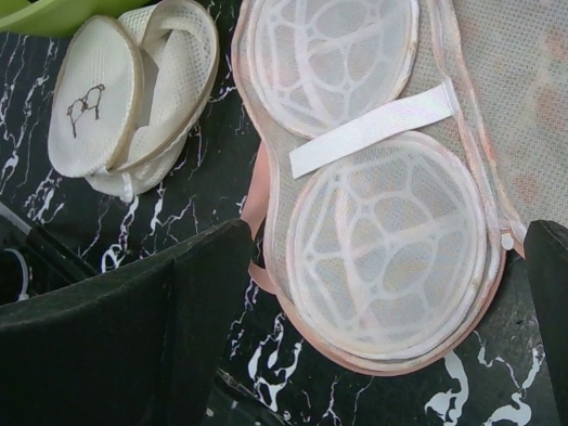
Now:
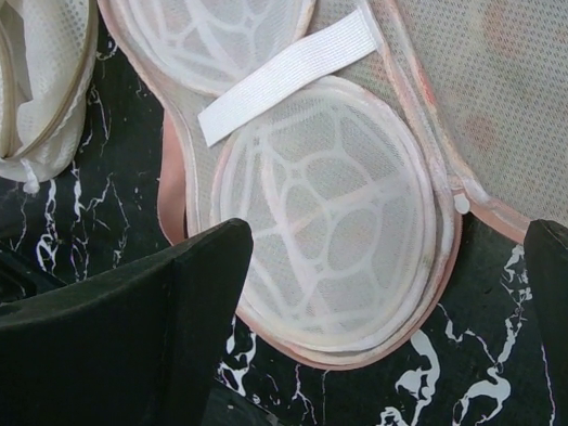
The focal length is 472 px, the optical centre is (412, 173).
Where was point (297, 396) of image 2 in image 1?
[328, 413]
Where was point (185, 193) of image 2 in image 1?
[266, 215]
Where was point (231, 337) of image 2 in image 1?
[275, 352]
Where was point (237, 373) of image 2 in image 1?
[273, 388]
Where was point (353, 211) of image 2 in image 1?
[412, 243]
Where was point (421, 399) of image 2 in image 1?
[447, 421]
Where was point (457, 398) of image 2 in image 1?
[481, 421]
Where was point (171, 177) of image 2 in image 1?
[256, 200]
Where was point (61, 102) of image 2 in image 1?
[173, 130]
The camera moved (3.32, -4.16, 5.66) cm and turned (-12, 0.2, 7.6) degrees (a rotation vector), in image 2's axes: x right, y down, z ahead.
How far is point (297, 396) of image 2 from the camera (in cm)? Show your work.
In image 1: (328, 413)
Lens distortion: small
With the camera's turn undone = (328, 413) rotated by (12, -0.2, -7.6) degrees = (357, 307)
Disparity in y = 307 - 396 = -89 px
Pixels from centre = 307 - 173 = 134 px
Depth = (focal length × move down - pixels from centre × move ahead) / disparity = (472 × (-4.16) - 134 × 5.66) / (-89) = (-1963.52 - 758.44) / (-89) = -2721.96 / (-89) = 30.6 cm
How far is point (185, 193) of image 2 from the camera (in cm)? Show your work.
In image 1: (266, 215)
Lens distortion: small
With the camera's turn undone = (266, 215) rotated by (12, -0.2, -7.6) degrees = (265, 135)
Disparity in x = 265 - 185 = 80 px
Pixels from centre = 265 - 412 = -147 px
Depth = (focal length × move right - pixels from centre × move ahead) / disparity = (472 × 3.32 - (-147) × 5.66) / 80 = (1567.04 - (-832.02)) / 80 = 2399.06 / 80 = 30.0 cm
